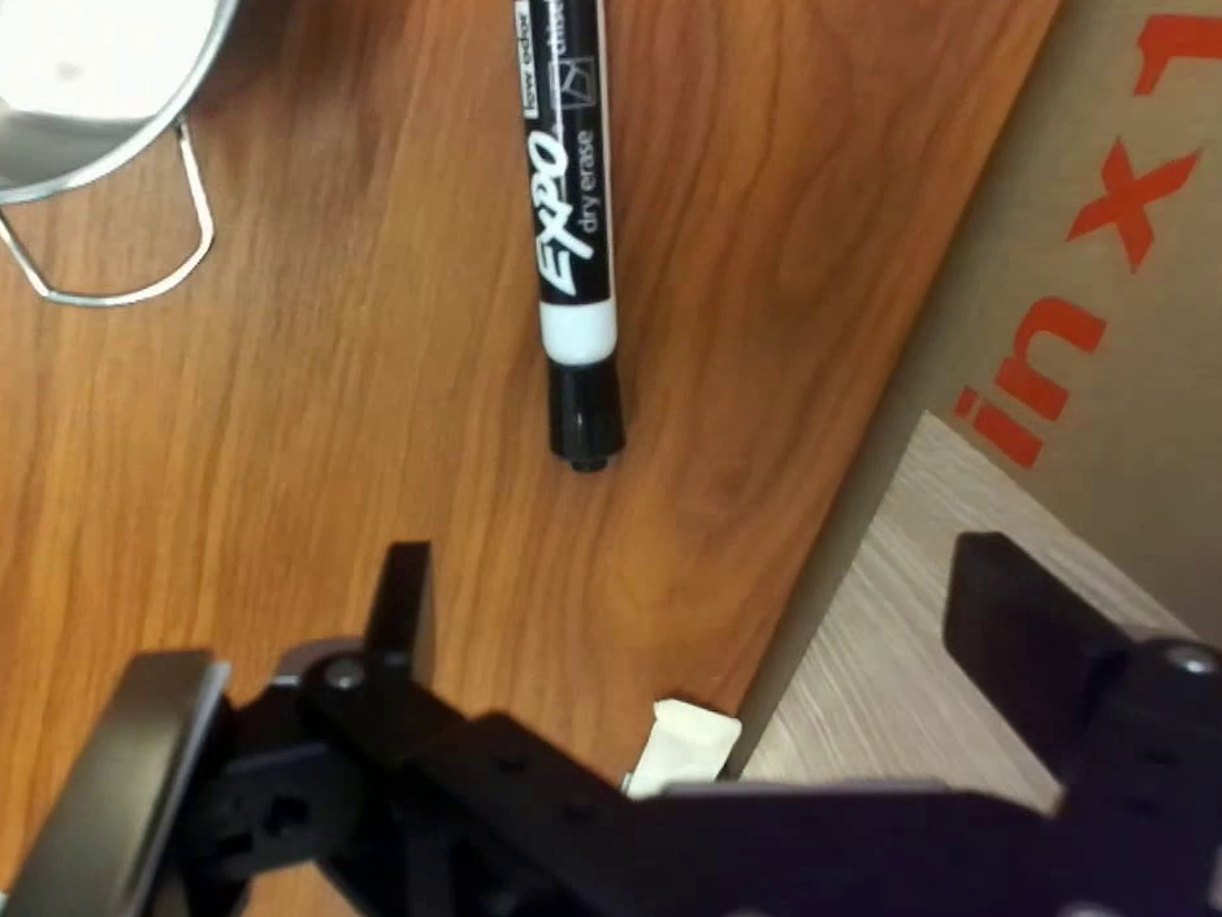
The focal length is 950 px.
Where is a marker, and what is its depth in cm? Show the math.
Pixel: (573, 228)
Edges: (536, 234), (611, 230)
Apparent span = √((611 - 536)² + (234 - 230)²) = 75 px
Actual span ≈ 1.6 cm
Distance = focal length × actual span / apparent span = 950 × 1.6 / 75 = 20.3 cm
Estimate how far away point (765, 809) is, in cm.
8.5
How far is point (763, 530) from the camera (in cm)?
24.0
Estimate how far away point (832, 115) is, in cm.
19.8
